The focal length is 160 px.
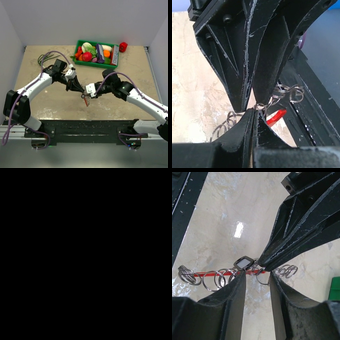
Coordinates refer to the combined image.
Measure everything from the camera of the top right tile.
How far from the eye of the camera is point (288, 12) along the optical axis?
133mm

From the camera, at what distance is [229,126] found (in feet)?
1.119

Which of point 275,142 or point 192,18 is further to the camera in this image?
point 192,18

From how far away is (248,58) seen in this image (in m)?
0.116

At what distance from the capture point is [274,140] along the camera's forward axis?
77 mm

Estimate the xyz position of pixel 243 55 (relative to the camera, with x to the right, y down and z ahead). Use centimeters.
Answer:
(-1.0, -2.2, 12.4)

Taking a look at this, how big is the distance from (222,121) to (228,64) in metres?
0.246

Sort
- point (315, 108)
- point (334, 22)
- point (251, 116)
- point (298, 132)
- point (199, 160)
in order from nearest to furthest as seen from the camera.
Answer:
1. point (199, 160)
2. point (251, 116)
3. point (298, 132)
4. point (315, 108)
5. point (334, 22)

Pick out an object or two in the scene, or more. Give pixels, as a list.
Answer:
- red tag (276,116)

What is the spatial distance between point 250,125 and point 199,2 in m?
0.105

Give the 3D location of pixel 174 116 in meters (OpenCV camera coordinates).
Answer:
(-0.180, 0.072, 0.356)

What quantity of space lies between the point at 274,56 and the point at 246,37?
1.85 inches

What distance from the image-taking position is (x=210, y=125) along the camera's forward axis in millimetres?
351

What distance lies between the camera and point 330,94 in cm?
42.2

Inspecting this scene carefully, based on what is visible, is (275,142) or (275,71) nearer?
(275,142)

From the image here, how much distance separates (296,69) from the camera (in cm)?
46.5

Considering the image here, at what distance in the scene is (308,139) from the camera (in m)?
0.353

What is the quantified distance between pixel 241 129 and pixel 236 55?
0.061m
